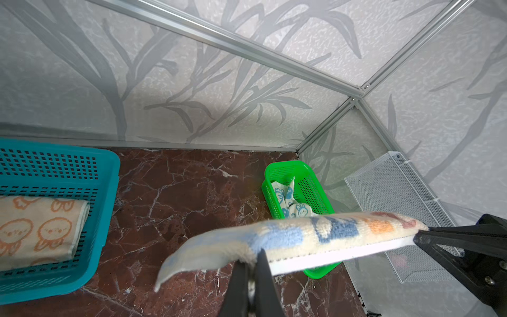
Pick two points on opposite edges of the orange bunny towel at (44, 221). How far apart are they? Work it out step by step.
Real size ~ 13.0 cm
Edges: (44, 197), (44, 263)
Apparent size = 263 - 197 = 66 px
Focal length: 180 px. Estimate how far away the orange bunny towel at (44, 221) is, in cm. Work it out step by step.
Depth = focal length * real size / apparent size = 180 * 13.0 / 66 = 35.5 cm
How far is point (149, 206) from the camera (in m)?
0.502
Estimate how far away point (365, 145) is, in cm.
73.6
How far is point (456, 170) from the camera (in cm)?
52.7
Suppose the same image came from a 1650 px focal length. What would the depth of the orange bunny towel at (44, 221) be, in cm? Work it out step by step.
Depth = focal length * real size / apparent size = 1650 * 13.0 / 66 = 325.0 cm
